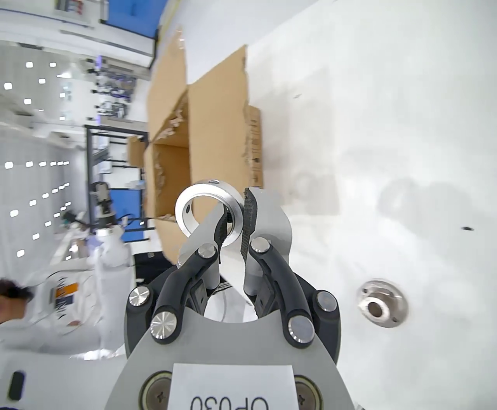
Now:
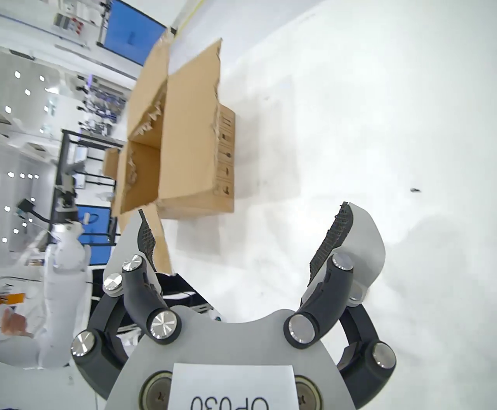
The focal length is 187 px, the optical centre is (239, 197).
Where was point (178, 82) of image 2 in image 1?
[200, 93]
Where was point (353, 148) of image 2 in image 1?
[403, 170]
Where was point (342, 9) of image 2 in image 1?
out of view
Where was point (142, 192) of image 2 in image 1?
[172, 192]
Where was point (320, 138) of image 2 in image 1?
[363, 153]
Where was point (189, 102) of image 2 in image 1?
[217, 122]
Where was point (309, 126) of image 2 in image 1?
[350, 136]
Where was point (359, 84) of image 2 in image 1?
[414, 91]
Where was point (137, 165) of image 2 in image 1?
[164, 168]
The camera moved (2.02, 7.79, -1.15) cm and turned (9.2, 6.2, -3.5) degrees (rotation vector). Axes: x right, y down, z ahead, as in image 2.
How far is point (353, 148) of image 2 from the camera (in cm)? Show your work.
In image 1: (403, 170)
Lens distortion: too large to triangulate
Depth by eye ≈ 23.6 cm
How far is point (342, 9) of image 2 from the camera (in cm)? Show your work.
In image 1: out of view, so can't triangulate
Depth by eye ≈ 25.7 cm
